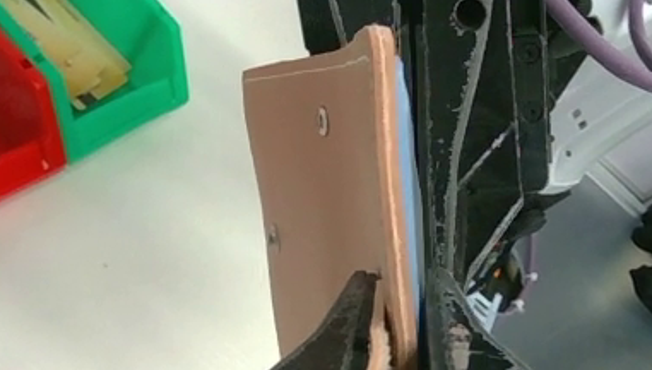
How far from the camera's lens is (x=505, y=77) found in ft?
0.693

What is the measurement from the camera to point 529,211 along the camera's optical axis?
62.5 centimetres

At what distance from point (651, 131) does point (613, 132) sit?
0.399 m

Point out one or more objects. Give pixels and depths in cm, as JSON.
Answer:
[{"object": "card holder", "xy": [332, 182], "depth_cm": 16.9}]

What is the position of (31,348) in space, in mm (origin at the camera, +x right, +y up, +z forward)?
(-185, -104, 493)

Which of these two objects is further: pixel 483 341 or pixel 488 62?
pixel 488 62

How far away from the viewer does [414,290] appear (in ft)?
0.421

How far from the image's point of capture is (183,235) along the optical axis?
0.587 metres

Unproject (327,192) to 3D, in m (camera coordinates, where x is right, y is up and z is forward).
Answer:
(0.001, -0.002, 0.173)

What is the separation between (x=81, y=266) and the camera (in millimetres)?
535

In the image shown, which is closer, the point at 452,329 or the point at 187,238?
the point at 452,329

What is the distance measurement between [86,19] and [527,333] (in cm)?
49.7

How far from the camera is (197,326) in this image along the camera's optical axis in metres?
0.556

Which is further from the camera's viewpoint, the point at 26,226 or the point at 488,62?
the point at 26,226

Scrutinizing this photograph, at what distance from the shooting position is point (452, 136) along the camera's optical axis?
178mm

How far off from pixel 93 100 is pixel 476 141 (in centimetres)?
44.3

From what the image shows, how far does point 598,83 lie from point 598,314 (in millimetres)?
364

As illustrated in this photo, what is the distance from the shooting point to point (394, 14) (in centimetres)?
19.6
